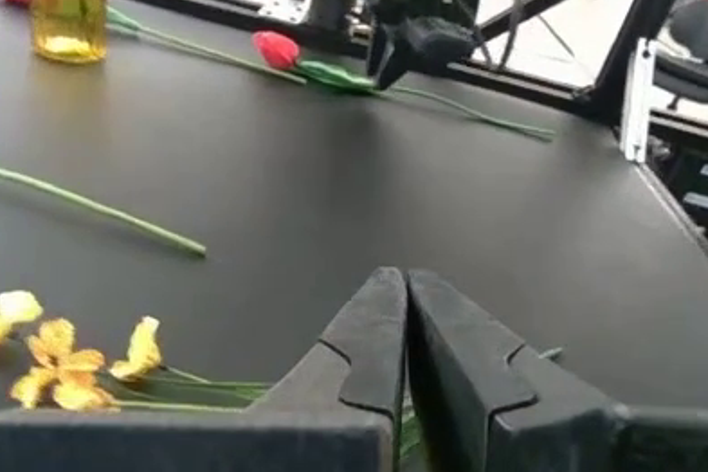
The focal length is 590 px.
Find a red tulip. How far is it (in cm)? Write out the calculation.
Pixel: (276, 47)
Endpoints: (253, 38), (296, 60)
Size in the image = √((296 − 253)² + (60 − 38)²) = 48 px
Real size ≈ 5.1 cm
Depth = focal length × real size ÷ size in the image = 590 × 5.1 ÷ 48 = 62.7 cm
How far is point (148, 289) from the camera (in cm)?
29.7
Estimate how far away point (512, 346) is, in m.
0.073
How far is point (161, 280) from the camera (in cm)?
30.4
